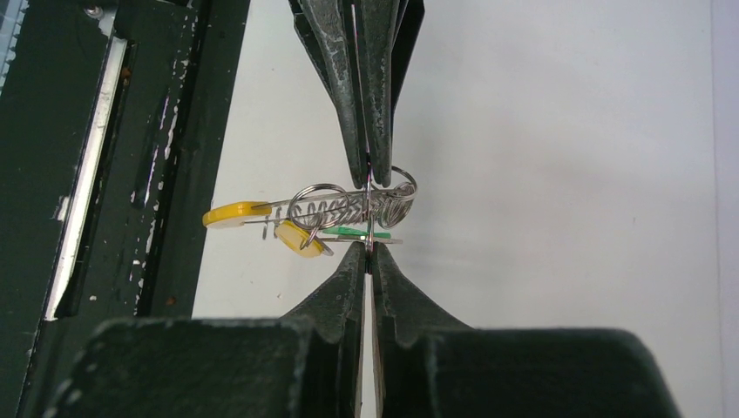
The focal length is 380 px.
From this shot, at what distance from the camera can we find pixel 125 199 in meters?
0.301

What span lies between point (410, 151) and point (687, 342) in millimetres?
477

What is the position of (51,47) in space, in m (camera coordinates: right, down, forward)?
(-0.253, -0.128, 0.293)

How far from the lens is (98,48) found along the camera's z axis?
30.4 centimetres

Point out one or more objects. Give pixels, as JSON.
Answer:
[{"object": "keyring", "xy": [369, 217]}]

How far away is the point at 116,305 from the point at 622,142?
61.1 cm

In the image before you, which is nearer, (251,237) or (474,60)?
(251,237)

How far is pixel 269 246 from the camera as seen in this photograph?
1.107 feet

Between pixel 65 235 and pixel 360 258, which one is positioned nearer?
pixel 360 258

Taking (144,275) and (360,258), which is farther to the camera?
(144,275)

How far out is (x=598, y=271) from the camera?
0.471 m

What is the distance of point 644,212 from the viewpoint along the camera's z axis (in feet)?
1.678

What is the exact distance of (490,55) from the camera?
1.471ft

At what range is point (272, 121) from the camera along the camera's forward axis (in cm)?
35.1

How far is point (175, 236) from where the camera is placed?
0.316 m

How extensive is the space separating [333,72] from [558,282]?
43.1 cm

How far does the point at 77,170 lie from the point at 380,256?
0.952 feet

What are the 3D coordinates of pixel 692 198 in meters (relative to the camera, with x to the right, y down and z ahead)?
(0.473, -0.017, 0.549)
